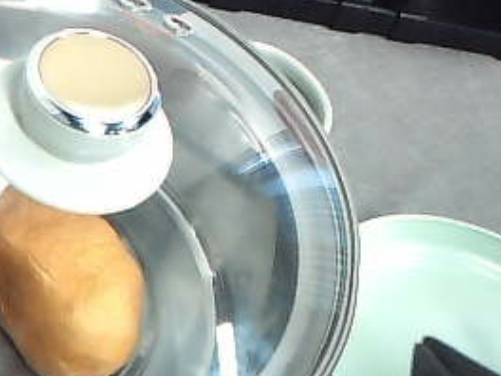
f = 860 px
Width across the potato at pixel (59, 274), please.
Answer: 0.087 m, roughly.
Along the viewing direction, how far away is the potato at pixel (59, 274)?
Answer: Maybe 0.348 m.
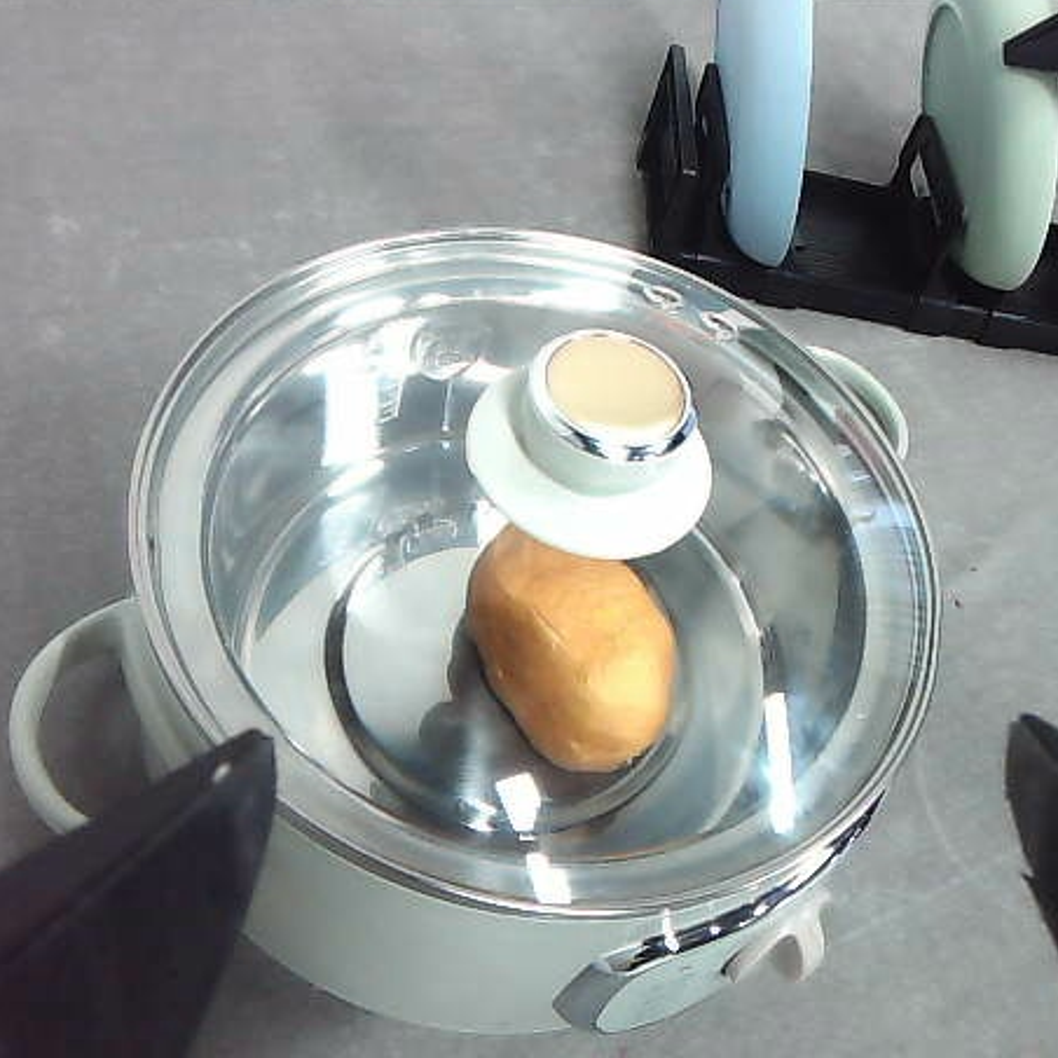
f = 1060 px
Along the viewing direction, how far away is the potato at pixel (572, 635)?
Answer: Maybe 0.347 m.
